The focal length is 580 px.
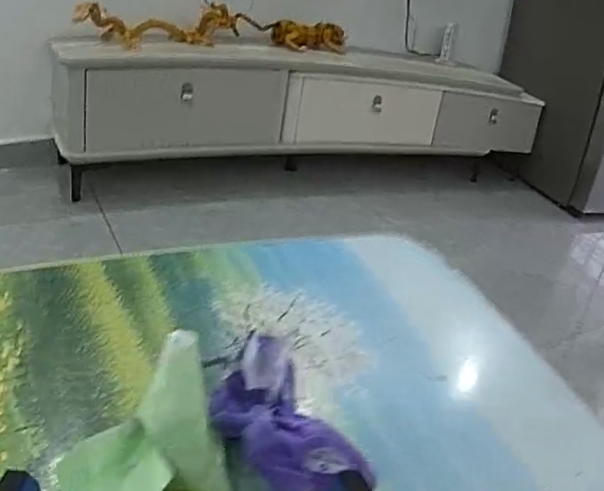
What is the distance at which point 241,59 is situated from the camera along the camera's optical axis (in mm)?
1550

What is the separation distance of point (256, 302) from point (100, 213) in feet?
3.922

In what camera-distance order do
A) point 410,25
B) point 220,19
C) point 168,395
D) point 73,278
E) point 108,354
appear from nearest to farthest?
point 168,395, point 108,354, point 73,278, point 220,19, point 410,25

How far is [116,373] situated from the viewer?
0.315 m

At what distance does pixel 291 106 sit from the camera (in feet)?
5.601

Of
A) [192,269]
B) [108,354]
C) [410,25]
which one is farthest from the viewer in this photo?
[410,25]

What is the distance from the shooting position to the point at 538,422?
345 mm

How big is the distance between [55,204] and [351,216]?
0.849 m

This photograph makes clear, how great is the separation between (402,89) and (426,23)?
0.483 m

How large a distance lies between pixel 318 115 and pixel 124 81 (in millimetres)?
620

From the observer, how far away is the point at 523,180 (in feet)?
7.938

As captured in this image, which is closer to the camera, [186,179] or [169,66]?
[169,66]

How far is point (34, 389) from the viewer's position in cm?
29.0

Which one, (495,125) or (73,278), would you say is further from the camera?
(495,125)

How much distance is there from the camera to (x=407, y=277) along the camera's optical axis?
0.471m

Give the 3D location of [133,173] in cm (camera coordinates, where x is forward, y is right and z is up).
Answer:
(173.2, -51.2, 23.2)

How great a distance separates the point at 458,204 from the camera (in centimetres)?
200.4

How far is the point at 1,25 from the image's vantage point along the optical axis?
1.436m

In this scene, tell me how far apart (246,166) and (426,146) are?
657mm

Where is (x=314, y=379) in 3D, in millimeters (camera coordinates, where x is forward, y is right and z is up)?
(343, 8, -80)

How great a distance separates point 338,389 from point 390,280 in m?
0.142

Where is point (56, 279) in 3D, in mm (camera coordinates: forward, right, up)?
(382, -172, -22)

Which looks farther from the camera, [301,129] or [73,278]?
[301,129]
